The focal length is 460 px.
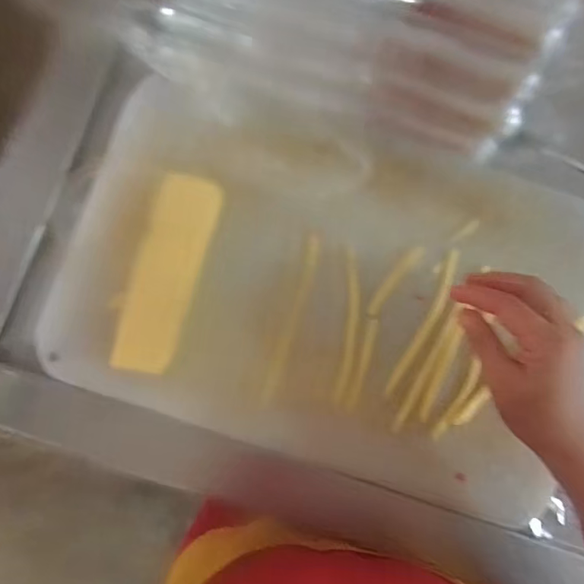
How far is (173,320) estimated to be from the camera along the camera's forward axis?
14.95 inches

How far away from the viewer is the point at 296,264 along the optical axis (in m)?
0.402

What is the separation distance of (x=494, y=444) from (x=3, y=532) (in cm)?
129.3

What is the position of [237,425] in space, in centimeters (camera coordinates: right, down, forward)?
(-4.5, 10.9, 38.2)

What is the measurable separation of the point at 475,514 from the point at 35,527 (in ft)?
3.944

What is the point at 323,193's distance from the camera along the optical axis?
408 millimetres

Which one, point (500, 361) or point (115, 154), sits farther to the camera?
point (115, 154)

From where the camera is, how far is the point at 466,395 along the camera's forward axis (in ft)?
1.291

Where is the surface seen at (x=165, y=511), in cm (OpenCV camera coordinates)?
(-32.0, 55.3, 117.3)

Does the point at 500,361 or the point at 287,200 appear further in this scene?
the point at 287,200

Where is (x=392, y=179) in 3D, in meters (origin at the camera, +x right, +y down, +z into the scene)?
(0.088, -0.100, 0.411)

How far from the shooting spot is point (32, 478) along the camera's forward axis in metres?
1.193

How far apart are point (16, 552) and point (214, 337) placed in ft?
3.923

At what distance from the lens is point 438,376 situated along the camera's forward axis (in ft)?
1.305

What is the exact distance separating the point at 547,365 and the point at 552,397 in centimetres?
2.1

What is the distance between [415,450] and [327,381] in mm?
97

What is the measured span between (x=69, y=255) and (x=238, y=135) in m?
0.176

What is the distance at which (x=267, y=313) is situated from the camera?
1.303ft

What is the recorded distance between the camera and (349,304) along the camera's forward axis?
1.306ft

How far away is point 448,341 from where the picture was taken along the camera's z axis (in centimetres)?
39.9

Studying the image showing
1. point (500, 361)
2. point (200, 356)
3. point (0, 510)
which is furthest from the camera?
point (0, 510)

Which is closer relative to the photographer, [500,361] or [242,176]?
[500,361]

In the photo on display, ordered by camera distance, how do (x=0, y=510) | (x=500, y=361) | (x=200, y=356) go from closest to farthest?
(x=500, y=361) < (x=200, y=356) < (x=0, y=510)
